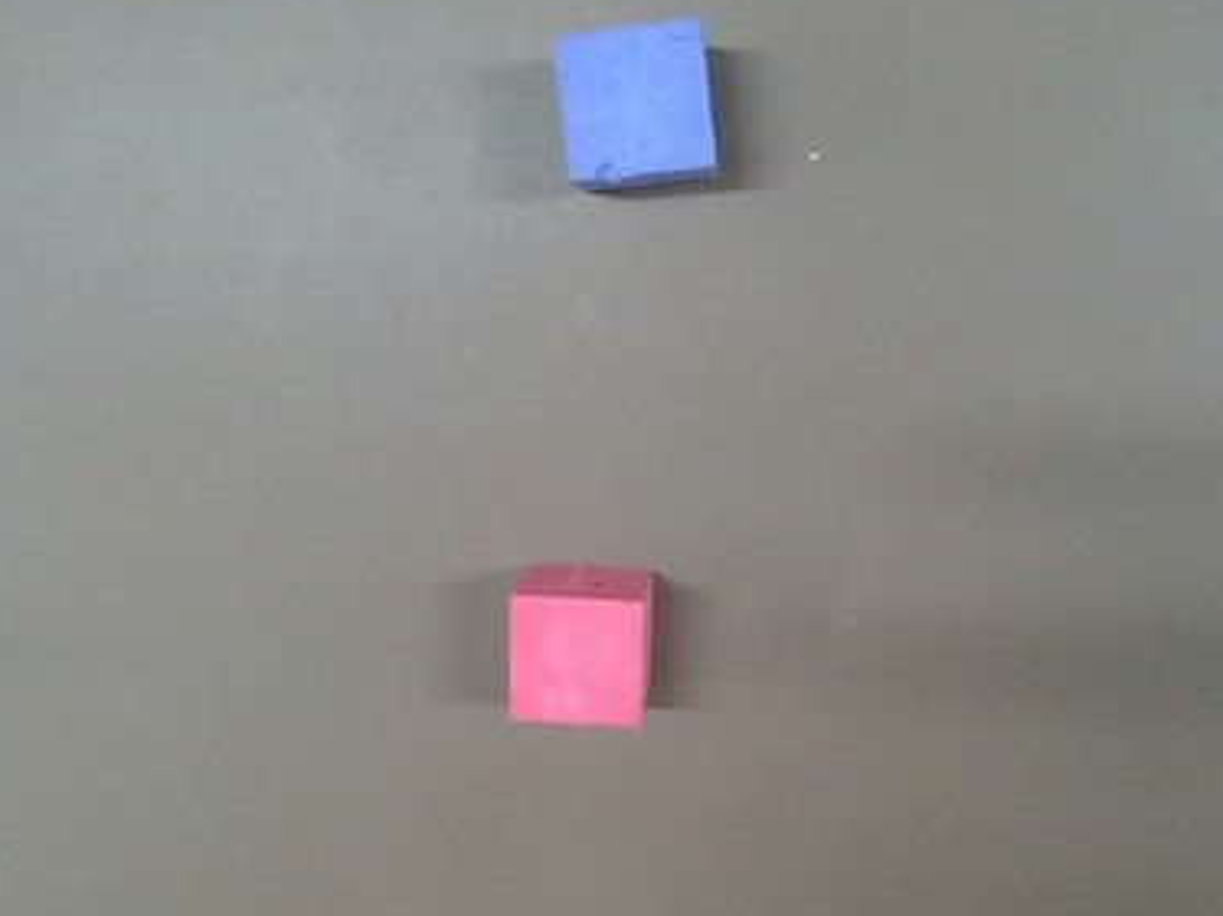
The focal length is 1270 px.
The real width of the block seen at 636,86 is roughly 2.4 inches.
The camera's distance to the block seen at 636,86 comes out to 20.2 inches.
